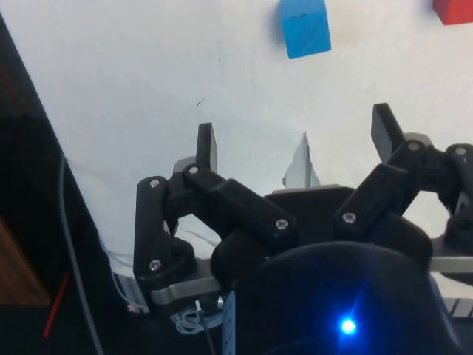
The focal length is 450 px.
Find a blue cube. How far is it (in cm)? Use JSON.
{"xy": [304, 21], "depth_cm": 48.5}
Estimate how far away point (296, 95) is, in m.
0.61
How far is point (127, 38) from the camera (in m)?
0.56
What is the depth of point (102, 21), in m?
0.55
